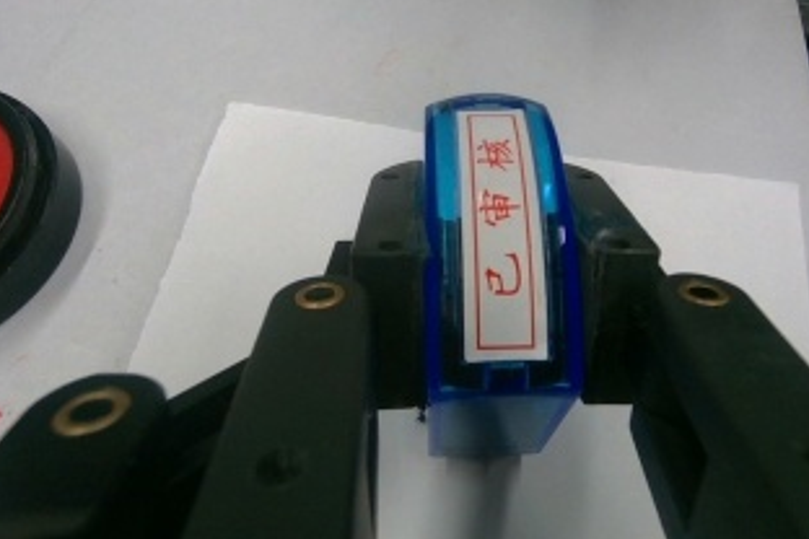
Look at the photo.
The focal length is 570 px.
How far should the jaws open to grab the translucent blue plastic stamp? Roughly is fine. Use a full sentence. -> The width across the translucent blue plastic stamp works out to 0.02m.
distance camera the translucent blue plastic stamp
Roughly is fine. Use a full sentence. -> From the lens, the translucent blue plastic stamp is about 0.08m away.
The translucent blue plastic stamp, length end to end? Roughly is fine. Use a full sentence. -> Judging from the image, the translucent blue plastic stamp is about 0.07m long.
